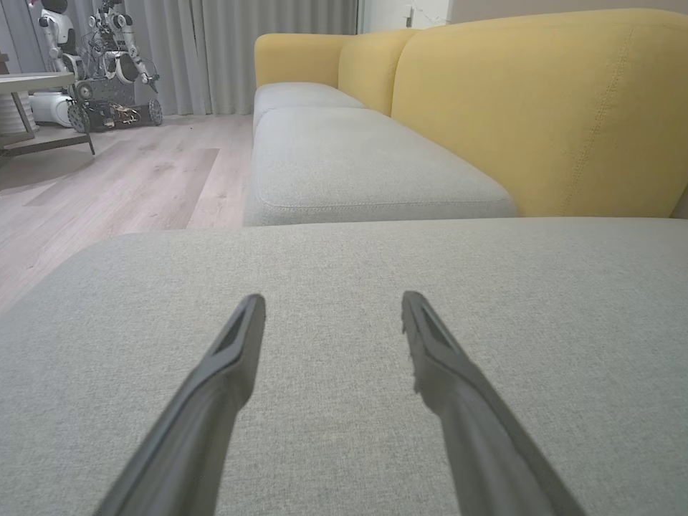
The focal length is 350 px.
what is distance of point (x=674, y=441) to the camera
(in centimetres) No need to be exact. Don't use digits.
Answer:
twenty-two centimetres
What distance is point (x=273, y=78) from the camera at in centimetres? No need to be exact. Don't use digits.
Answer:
two hundred sixty-nine centimetres
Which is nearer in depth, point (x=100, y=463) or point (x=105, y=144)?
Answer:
point (x=100, y=463)
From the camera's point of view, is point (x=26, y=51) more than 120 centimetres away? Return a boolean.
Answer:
true
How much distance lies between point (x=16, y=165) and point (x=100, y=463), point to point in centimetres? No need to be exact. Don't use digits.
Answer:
two hundred fifty centimetres
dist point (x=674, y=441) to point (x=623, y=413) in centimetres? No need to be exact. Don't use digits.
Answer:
three centimetres
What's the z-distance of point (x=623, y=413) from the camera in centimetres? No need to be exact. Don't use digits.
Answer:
twenty-four centimetres
